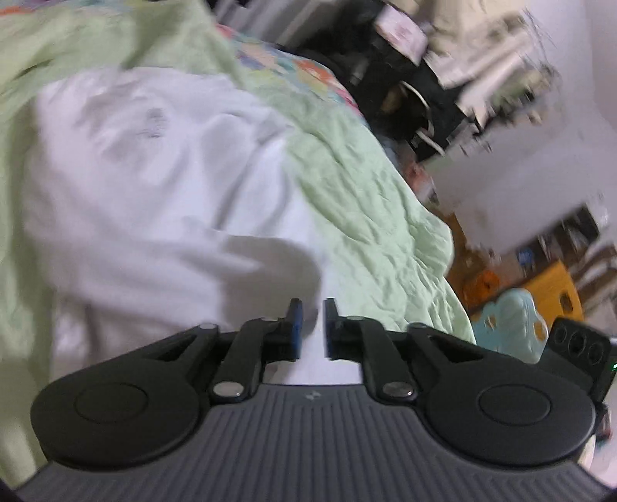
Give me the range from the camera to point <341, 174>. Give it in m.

about 0.587 m

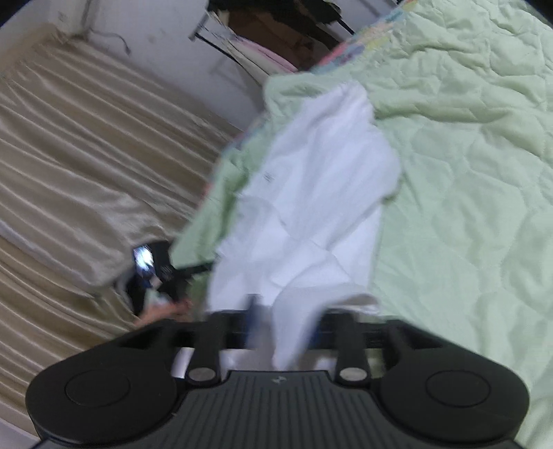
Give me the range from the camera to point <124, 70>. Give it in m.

about 1.267 m

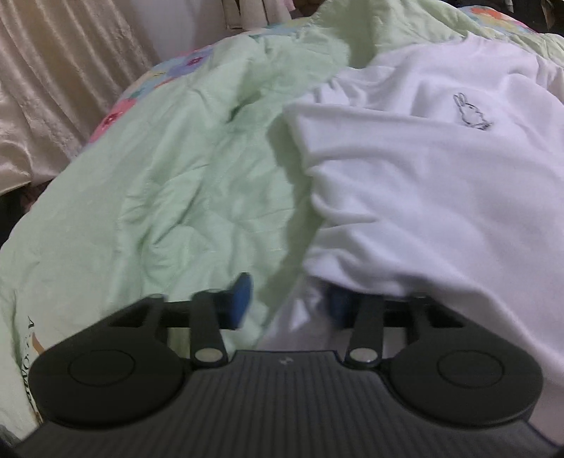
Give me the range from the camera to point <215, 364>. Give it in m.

about 0.061 m

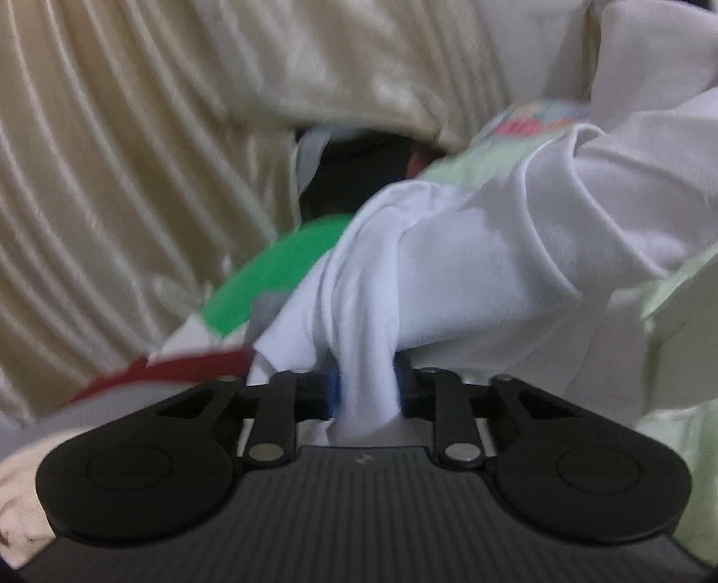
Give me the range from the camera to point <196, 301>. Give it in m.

about 0.768 m

